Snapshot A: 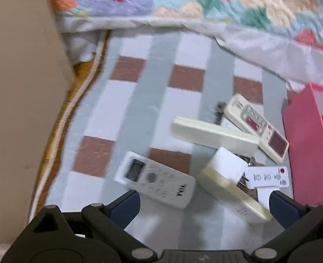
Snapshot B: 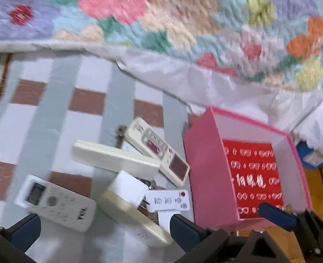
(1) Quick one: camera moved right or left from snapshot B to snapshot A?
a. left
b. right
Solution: a
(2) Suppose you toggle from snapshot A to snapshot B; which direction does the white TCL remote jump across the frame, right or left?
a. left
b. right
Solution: a
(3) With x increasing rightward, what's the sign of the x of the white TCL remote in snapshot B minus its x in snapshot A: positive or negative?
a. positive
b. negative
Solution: b
